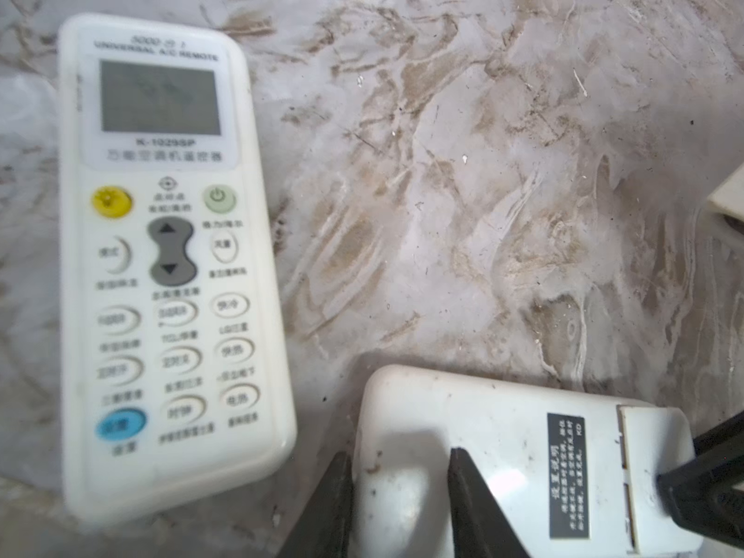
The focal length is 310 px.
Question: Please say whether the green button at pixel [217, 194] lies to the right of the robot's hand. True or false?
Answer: false

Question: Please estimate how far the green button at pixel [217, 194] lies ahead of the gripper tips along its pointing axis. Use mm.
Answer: 32 mm

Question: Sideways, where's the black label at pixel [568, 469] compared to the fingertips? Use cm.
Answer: right 5.9 cm

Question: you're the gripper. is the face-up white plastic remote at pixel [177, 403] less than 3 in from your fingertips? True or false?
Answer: true

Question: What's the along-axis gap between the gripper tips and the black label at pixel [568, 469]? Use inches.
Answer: 0.4 in

